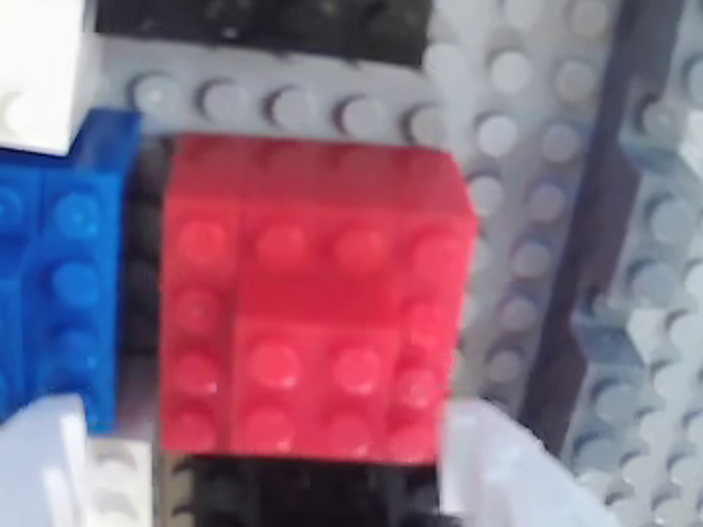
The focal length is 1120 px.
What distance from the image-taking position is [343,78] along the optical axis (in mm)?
127

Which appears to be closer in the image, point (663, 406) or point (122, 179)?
point (122, 179)

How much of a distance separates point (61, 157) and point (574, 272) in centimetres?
6.3

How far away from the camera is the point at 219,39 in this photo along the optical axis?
0.332ft

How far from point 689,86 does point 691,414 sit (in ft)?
0.209

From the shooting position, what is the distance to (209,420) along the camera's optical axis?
0.121 metres

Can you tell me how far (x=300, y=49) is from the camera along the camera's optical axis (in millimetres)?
102

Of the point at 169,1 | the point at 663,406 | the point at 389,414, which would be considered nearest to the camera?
the point at 169,1

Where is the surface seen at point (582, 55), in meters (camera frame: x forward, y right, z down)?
(0.127, 0.027, -0.024)

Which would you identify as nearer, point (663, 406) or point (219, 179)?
point (219, 179)

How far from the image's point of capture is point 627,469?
157mm

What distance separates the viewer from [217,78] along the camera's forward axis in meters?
0.126

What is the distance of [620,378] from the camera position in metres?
0.126

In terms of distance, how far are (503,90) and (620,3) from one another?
0.018 m

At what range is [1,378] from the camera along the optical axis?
0.109 metres

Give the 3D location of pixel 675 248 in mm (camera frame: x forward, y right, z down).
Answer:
(118, 36, -1)

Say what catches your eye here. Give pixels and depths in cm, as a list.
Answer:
- red brick [313, 300]: 11.0 cm
